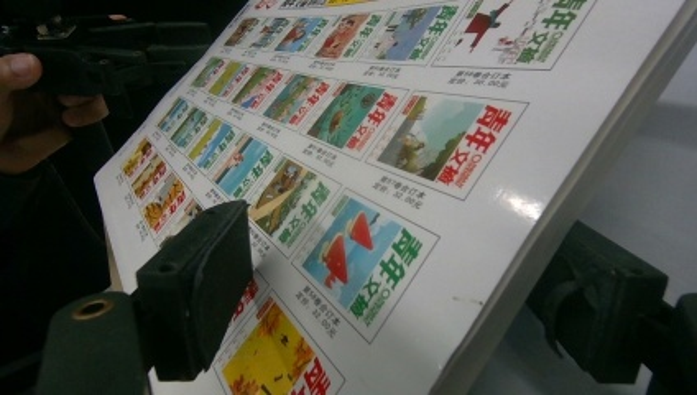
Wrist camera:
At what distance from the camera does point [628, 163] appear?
0.120 m.
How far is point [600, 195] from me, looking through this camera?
0.120 m.
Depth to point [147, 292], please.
0.063 m.
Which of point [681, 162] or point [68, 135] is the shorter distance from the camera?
Point [681, 162].
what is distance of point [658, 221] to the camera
0.108 m.
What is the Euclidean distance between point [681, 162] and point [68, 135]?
0.381 m.
